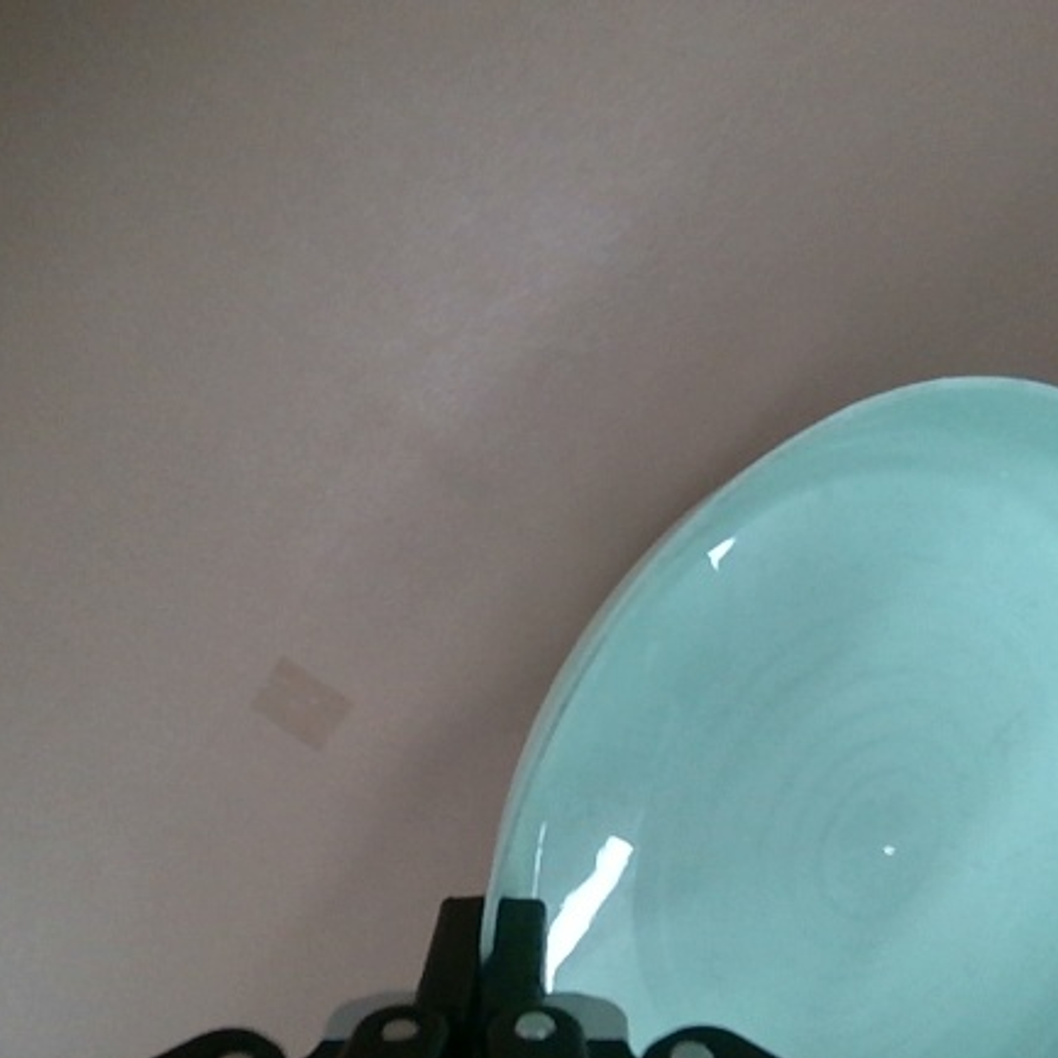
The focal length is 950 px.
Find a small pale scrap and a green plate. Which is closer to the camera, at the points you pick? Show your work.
Small pale scrap: at (299, 702), depth ≈ 32.7 cm
Green plate: at (885, 783), depth ≈ 16.9 cm
Depths: 16.9 < 32.7
Closer: green plate
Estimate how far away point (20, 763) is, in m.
0.337
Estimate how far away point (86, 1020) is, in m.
0.364
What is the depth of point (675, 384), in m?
0.295
